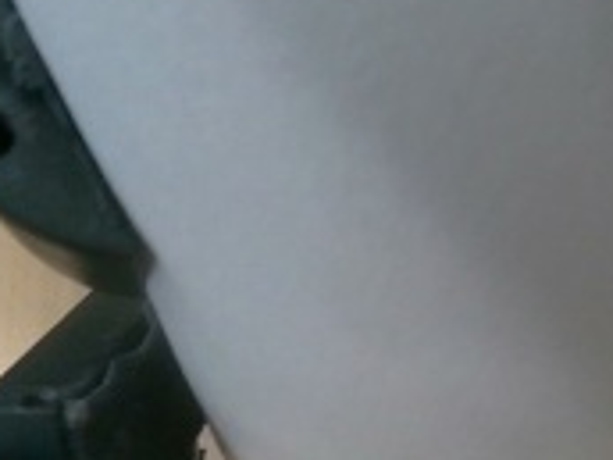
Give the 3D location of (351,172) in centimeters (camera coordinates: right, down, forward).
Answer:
(0.3, -0.3, 4.7)

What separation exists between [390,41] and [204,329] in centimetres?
3.2

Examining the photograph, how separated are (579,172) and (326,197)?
0.016 m

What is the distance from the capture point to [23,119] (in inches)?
2.43

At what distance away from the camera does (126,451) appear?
7.4cm

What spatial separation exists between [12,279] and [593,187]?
25.3 centimetres

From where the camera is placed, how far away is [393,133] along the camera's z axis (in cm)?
4.4

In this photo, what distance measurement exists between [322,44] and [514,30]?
0.010 m

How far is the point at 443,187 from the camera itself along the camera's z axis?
0.149 ft

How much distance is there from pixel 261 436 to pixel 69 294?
0.200 meters

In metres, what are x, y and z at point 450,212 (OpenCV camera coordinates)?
(0.009, -0.001, 0.046)

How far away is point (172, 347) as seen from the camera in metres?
0.082

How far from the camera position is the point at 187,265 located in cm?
6.0

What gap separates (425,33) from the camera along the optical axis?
4.0cm

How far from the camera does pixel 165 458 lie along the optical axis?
0.273ft

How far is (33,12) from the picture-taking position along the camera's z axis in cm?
5.5

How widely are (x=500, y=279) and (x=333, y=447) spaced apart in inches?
0.96

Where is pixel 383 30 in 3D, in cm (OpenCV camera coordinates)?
(0.4, -1.0, 4.1)
